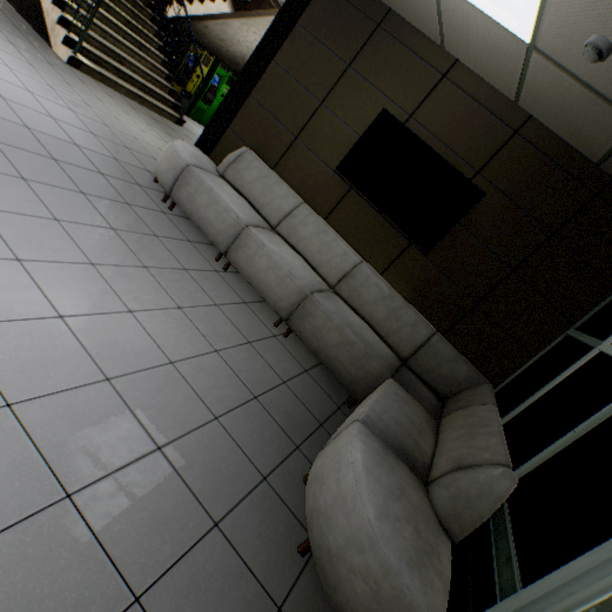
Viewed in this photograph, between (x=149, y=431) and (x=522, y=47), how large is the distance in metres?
3.91

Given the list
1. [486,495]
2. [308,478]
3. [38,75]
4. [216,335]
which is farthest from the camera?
[38,75]

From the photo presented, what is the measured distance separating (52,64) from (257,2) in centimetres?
494

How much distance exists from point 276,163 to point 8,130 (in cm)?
274

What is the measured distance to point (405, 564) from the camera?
5.52 feet

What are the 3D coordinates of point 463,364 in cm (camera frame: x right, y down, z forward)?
(173, 65, 405)

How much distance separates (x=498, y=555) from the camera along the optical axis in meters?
1.74

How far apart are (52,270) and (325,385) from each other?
8.41ft

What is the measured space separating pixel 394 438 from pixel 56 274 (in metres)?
2.52

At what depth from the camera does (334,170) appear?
4555mm

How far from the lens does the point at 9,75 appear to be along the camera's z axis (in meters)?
4.51

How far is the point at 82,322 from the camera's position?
7.76 feet

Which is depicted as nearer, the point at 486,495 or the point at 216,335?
the point at 486,495

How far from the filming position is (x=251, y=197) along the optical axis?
4833 millimetres

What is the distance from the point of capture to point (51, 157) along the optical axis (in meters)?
3.68

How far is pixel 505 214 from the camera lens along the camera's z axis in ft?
13.0

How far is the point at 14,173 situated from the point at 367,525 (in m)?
3.61

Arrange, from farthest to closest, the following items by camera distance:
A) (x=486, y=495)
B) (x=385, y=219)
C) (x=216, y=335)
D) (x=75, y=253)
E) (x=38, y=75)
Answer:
(x=38, y=75), (x=385, y=219), (x=216, y=335), (x=75, y=253), (x=486, y=495)

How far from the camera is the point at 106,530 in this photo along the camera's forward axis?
157cm

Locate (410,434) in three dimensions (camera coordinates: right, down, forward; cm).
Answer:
(79, 96, 275)

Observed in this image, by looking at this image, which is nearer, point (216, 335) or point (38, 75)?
point (216, 335)

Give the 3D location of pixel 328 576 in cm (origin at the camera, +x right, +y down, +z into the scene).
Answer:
(12, 136, 183)

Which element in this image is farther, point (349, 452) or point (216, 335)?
point (216, 335)
